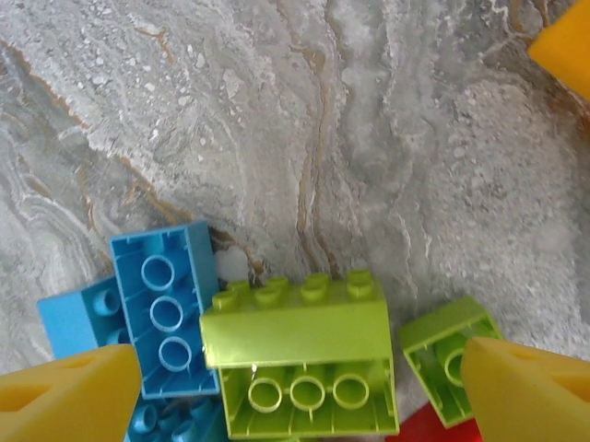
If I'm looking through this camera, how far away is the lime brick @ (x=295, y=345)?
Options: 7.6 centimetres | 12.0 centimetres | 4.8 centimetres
12.0 centimetres
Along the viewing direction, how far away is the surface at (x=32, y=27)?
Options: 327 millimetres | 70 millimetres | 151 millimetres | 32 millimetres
151 millimetres
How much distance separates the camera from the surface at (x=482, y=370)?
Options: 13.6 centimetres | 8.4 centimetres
8.4 centimetres
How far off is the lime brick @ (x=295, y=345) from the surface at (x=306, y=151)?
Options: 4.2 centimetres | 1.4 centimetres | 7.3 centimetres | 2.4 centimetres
7.3 centimetres
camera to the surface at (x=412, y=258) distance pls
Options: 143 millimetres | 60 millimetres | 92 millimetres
143 millimetres
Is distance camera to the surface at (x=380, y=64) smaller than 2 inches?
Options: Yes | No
No
